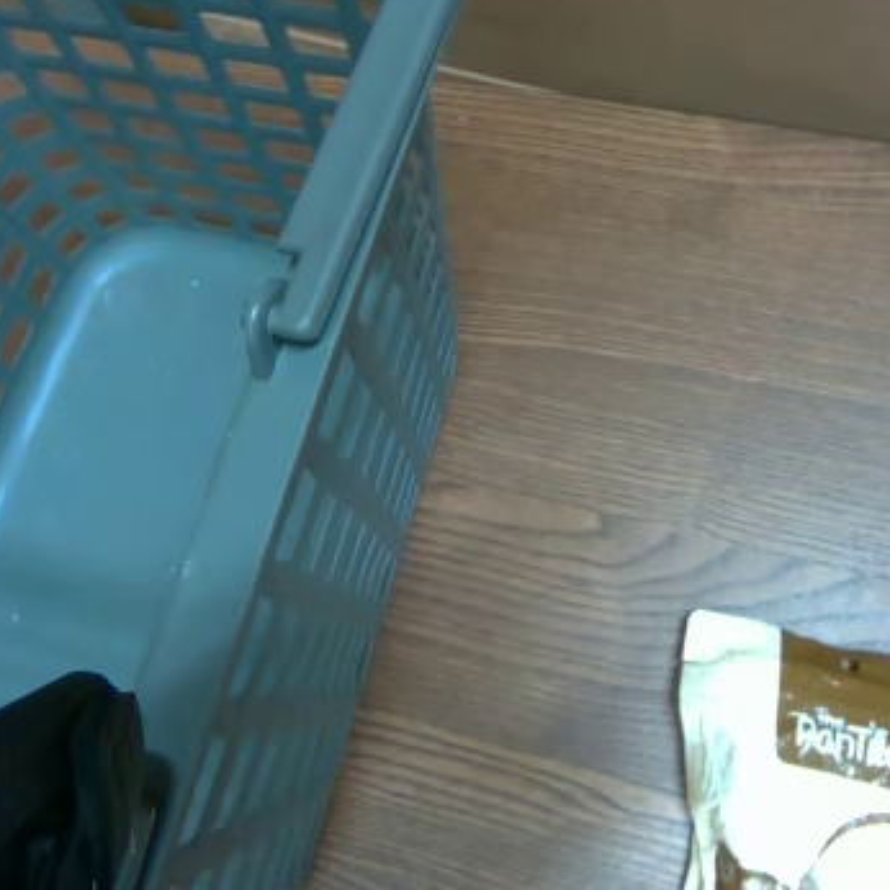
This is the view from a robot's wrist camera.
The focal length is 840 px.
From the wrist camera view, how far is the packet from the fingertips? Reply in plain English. 12.4 inches from the fingertips.
